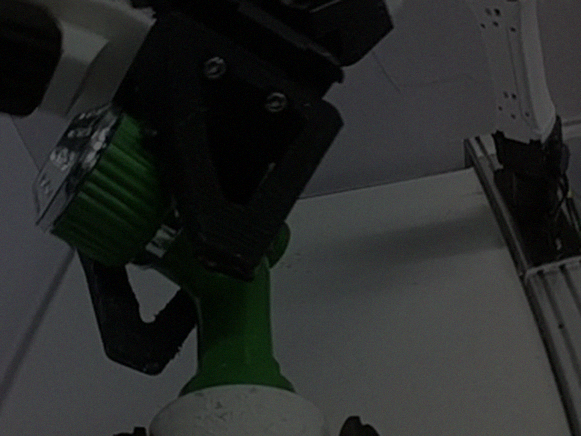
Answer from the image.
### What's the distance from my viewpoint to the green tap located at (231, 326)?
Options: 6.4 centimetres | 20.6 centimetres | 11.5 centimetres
11.5 centimetres

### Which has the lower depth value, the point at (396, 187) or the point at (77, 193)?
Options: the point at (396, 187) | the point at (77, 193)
the point at (77, 193)

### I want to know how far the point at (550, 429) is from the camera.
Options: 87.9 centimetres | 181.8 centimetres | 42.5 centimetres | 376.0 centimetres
42.5 centimetres

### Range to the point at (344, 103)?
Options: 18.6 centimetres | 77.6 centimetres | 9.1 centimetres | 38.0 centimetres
77.6 centimetres

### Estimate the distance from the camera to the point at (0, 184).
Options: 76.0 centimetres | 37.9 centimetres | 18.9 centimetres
76.0 centimetres

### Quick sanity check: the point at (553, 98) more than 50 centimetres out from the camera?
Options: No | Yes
Yes

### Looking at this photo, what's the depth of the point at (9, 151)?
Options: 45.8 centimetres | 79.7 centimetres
79.7 centimetres

